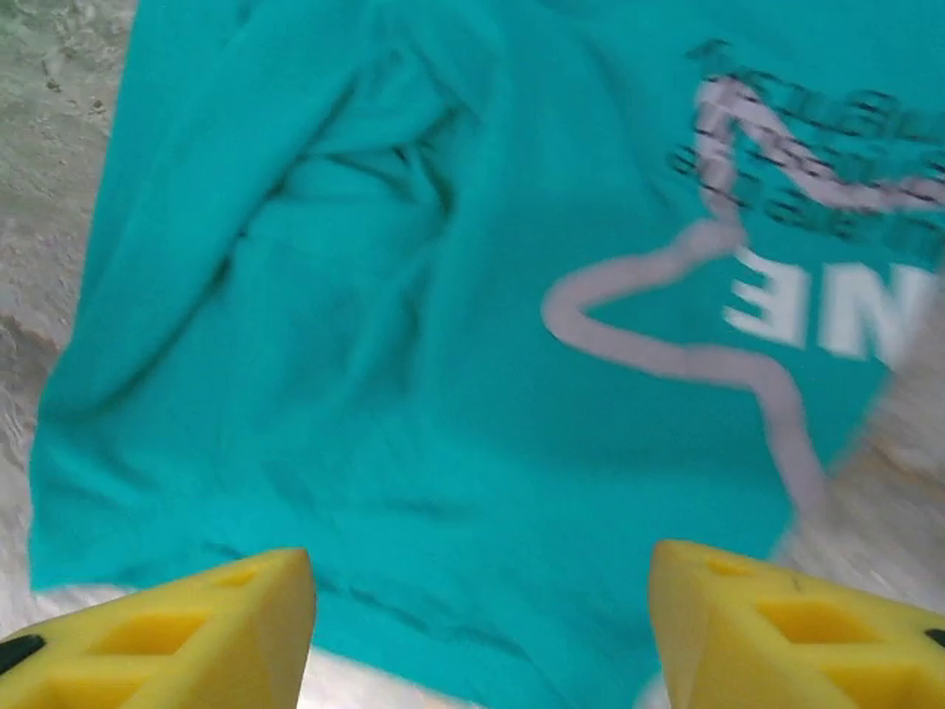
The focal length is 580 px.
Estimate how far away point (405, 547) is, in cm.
20.0
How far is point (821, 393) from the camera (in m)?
0.192
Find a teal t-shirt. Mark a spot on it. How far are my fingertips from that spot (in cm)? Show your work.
Where the fingertips would meet: pixel (481, 573), depth ≈ 9.3 cm
Teal t-shirt: pixel (369, 370), depth ≈ 21.9 cm
Ahead = object depth − fingertip depth = 21.9 − 9.3 = 12.6 cm
Right of the fingertips ≈ -4.1 cm
Down from the fingertips ≈ -3.0 cm
Distance = √(ahead² + right² + down²) = √(12.6² + (-4.1)² + (-3.0)²) = 13.6 cm
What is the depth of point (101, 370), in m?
0.243
